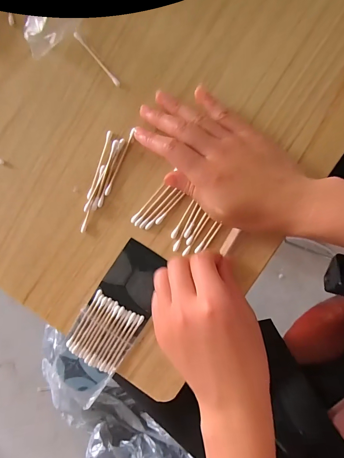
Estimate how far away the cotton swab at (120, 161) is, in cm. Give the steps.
Edge pixels: (134, 128), (104, 196)
Physical size ≈ 7.4 cm
Size in pixels = √((134 - 104)² + (196 - 128)²) = 74 px
Focal length ≈ 280 px
Depth = focal length · physical size / size in pixels = 280 · 7.4 / 74 = 28.0 cm
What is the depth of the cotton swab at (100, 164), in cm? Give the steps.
Edge pixels: (110, 131), (89, 199)
Physical size ≈ 7.2 cm
Size in pixels = √((110 - 89)² + (199 - 131)²) = 71 px
Depth = focal length · physical size / size in pixels = 280 · 7.2 / 71 = 28.4 cm
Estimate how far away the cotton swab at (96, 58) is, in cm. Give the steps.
Edge pixels: (74, 32), (119, 86)
Physical size ≈ 6.9 cm
Size in pixels = √((119 - 74)² + (86 - 32)²) = 70 px
Depth = focal length · physical size / size in pixels = 280 · 6.9 / 70 = 27.6 cm
